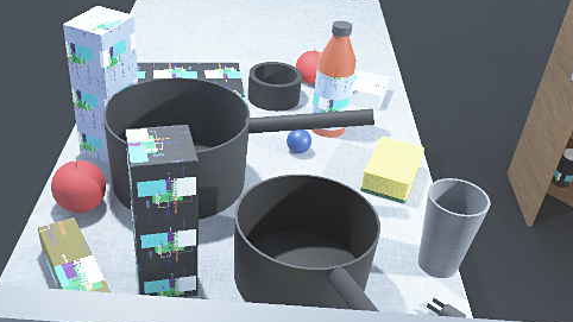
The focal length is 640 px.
(1) Work out how far the pot near (208, 130) is from the camera's viewpoint.
Solution: 99.9 cm.
(2) What's the camera's distance to the bottle near (334, 76)?
Solution: 100.5 cm.
(3) Depth comparison between the box near (99, 70) and the spot at pixel (288, 74): which is farther?
Solution: The spot at pixel (288, 74).
(4) The spot at pixel (421, 251) is how far from the camera?
Solution: 82.5 cm.
(5) Quick sanity check: the spot at pixel (316, 98) more than 60 cm out from the camera? True or false?
Solution: True.
